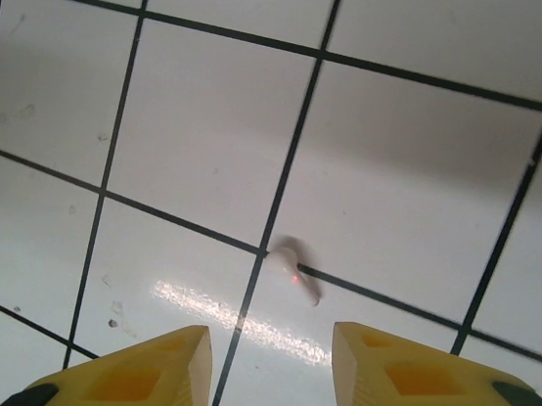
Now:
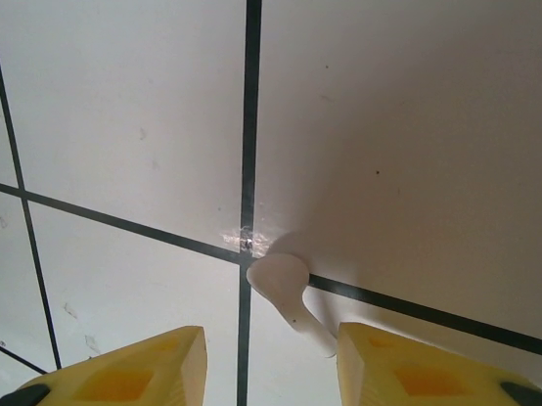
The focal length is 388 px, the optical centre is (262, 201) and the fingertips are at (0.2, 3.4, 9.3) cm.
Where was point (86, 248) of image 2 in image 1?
[143, 235]
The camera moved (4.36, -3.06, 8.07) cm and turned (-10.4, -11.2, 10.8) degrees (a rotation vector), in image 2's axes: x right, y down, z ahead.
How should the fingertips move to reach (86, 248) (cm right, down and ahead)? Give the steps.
Same point in image 1: (143, 235)
Lens distortion: small
With the camera's turn undone = (143, 235) rotated by (10.4, 11.2, -10.8) degrees = (224, 178)
Parallax in x = 224 - 86 = 138 px
Pixels from centre = 224 - 262 = -38 px
Depth = (focal length × move right - pixels from centre × move ahead) / parallax = (388 × 4.36 - (-38) × 8.07) / 138 = (1691.68 - (-306.66)) / 138 = 1998.34 / 138 = 14.5 cm
Right of the camera = (x - centre x) × depth / focal length = (86 - 262) × 14.5 / 388 = -6.6 cm
Down from the camera = (y - centre y) × depth / focal length = (248 - 201) × 14.5 / 388 = 1.8 cm
Offset = (right, down, depth) - fingertips = (-6.6, 1.8, 14.5) - (0.2, 3.4, 9.3) = (-6.8, -1.6, 5.2) cm
Would closing now pinch that exact spot? no
